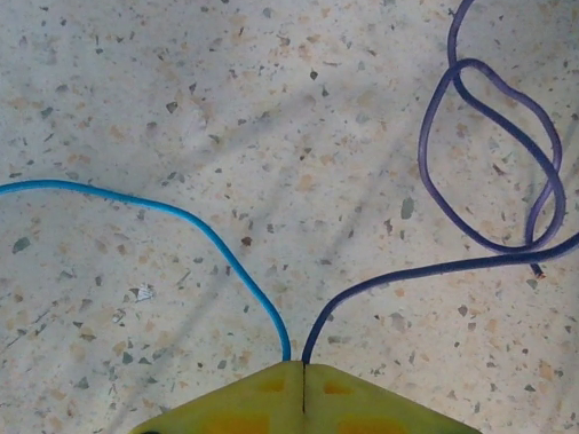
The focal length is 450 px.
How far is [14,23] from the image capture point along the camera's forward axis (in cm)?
11.1

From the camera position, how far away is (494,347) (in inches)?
4.37

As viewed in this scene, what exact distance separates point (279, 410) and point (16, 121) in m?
0.093

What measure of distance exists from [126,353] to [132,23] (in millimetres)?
81

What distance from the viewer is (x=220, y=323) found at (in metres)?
0.108

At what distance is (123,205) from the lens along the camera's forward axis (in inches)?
4.30

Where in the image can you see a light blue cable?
(160,208)

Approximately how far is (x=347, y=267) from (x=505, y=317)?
0.140 feet

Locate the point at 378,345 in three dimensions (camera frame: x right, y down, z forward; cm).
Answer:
(2.2, 3.2, 11.0)

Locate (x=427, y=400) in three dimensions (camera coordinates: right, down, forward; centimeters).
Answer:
(3.4, 4.6, 10.9)

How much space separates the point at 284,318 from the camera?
0.357ft

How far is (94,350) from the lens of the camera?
0.348ft

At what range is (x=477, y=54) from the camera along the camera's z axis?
0.117 m

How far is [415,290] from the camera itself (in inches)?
4.37

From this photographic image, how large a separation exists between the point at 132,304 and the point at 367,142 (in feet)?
0.231

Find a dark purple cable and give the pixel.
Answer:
(526,123)
